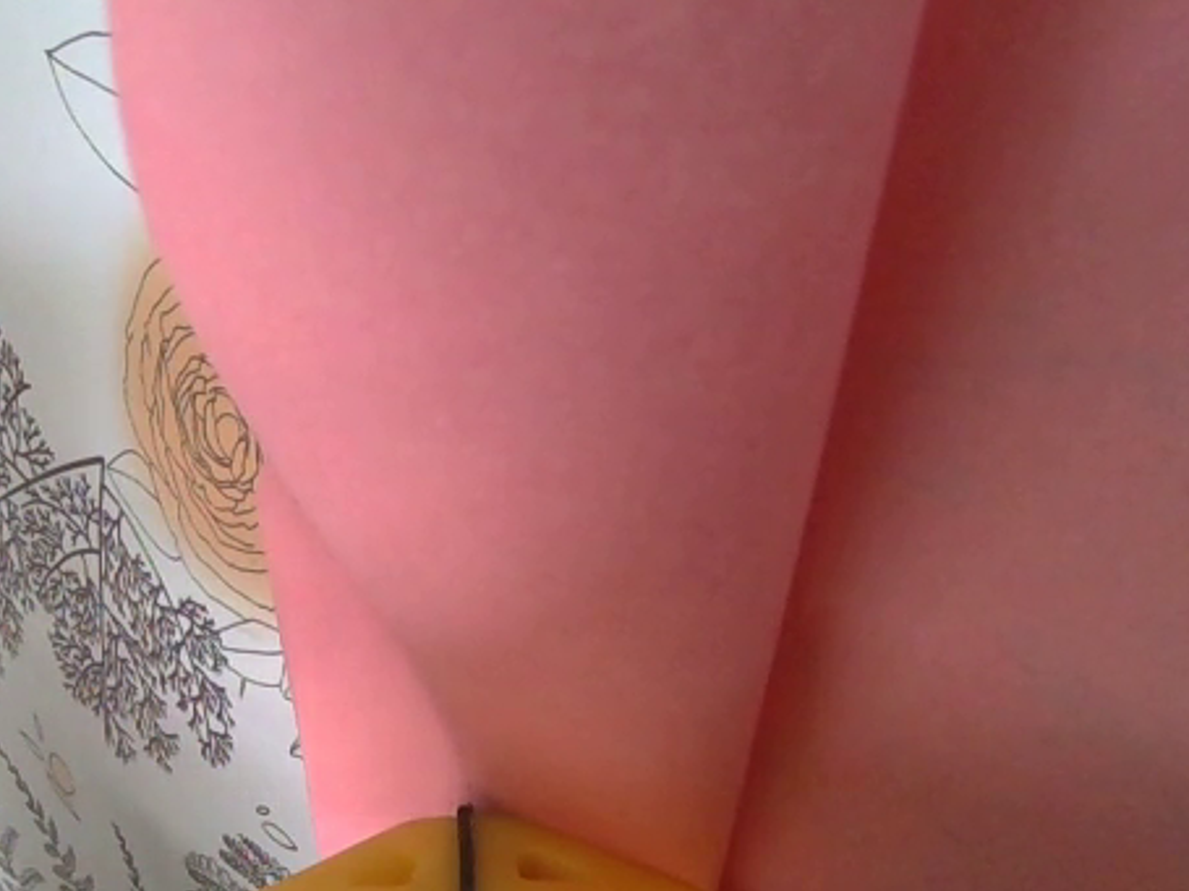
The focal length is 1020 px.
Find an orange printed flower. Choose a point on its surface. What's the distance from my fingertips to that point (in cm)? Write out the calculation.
Where the fingertips would meet: pixel (467, 866), depth ≈ 9.3 cm
Orange printed flower: pixel (194, 437), depth ≈ 10.8 cm
Forward = object depth − fingertip depth = 10.8 − 9.3 = 1.5 cm
Right of the fingertips ≈ -2.9 cm
Down from the fingertips ≈ -4.0 cm
Total distance = √(forward² + right² + down²) = √(1.5² + (-2.9)² + (-4.0)²) = 5.2 cm
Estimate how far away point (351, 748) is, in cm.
10.2
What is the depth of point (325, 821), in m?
0.110
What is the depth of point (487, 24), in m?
0.065
